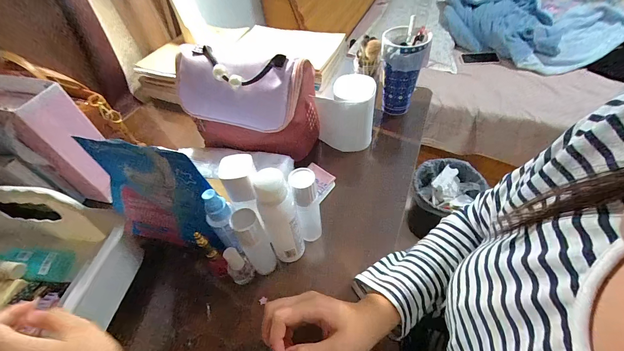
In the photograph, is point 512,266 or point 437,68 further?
point 437,68

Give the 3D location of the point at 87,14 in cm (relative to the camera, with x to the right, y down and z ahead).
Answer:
(-47.5, -34.0, 58.0)

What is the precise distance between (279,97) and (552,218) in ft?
1.218

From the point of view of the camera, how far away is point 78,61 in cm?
60.9

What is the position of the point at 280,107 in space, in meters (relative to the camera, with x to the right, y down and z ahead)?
(-0.052, -0.112, 0.449)

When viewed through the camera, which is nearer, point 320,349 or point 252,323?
point 320,349

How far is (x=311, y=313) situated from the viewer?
11.12 inches

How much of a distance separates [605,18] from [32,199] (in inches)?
83.17

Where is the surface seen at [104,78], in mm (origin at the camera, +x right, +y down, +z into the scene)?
(-503, -235, 665)

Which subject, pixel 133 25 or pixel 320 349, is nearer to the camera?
pixel 320 349

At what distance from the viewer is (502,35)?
123.9 cm

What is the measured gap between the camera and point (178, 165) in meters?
0.339

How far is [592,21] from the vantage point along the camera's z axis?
1283mm

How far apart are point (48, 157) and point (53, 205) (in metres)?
0.116

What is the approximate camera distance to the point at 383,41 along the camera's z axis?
0.514 metres

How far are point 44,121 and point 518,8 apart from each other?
72.74 inches

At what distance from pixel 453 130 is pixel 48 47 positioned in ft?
4.295

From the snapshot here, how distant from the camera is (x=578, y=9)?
1.349m

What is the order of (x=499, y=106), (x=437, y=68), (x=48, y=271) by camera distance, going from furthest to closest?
(x=437, y=68), (x=499, y=106), (x=48, y=271)

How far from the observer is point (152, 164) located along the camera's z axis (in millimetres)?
357

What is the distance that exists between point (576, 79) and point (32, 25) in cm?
176.2

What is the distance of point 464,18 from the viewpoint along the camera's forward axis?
1.292 m

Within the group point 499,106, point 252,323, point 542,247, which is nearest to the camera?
point 542,247
